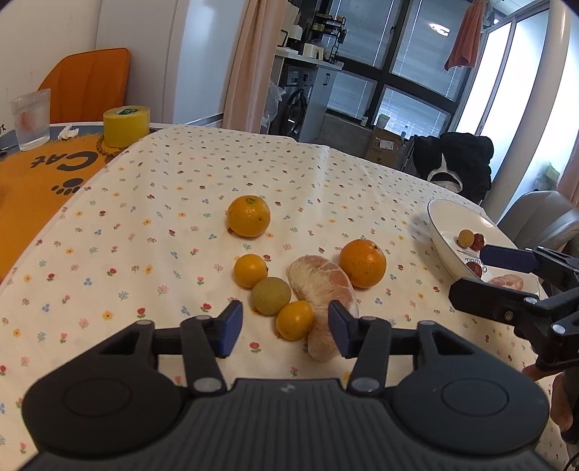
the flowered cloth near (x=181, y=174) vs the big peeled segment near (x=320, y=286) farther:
The flowered cloth
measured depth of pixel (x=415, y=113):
2.32 m
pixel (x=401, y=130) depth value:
2.47 m
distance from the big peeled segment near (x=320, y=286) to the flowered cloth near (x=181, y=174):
0.22 m
